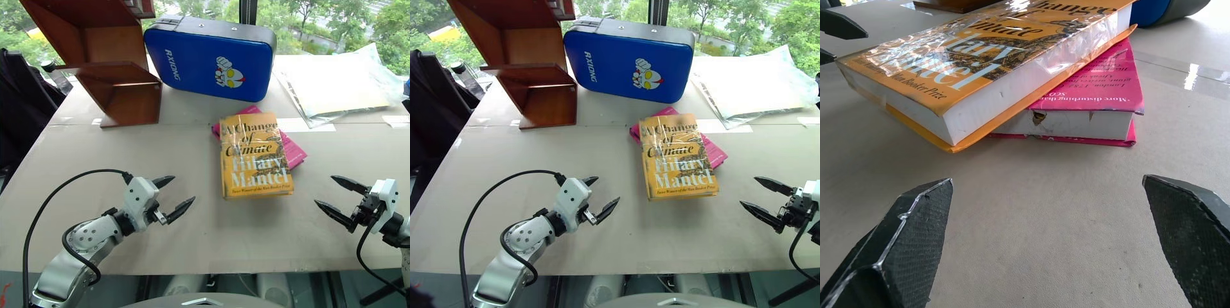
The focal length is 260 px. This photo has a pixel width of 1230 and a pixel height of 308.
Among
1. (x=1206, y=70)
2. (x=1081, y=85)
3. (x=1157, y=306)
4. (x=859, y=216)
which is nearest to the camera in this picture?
(x=1157, y=306)

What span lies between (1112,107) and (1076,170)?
4.4cm

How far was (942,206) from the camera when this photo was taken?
91 mm

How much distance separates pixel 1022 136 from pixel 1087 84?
0.061 metres

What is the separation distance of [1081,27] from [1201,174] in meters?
0.127

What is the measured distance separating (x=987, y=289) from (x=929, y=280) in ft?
0.155

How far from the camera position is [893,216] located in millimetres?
68

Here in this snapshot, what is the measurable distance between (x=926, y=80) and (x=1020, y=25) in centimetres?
10.3

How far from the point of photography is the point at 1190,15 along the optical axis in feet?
1.196

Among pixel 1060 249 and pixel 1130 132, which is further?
pixel 1130 132

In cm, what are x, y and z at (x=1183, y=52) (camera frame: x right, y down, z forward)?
(17.0, -10.8, 27.8)

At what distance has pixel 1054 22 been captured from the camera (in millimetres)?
209

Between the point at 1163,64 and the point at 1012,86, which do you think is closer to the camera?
the point at 1012,86

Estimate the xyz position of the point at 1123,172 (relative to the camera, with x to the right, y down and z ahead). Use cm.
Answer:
(6.0, 1.2, 16.0)

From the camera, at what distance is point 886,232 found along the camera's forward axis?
0.063 m

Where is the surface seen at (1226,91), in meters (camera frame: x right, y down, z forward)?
(0.168, -0.052, 0.216)

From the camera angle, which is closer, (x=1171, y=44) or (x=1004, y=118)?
(x=1004, y=118)

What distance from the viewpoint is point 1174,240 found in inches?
3.15

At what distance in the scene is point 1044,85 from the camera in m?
0.176

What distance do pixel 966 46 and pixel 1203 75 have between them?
0.699 ft

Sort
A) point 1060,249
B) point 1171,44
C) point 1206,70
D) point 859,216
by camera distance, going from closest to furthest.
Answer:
point 1060,249 → point 859,216 → point 1206,70 → point 1171,44

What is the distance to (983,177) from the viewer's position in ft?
0.552

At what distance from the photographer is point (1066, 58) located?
0.608 ft
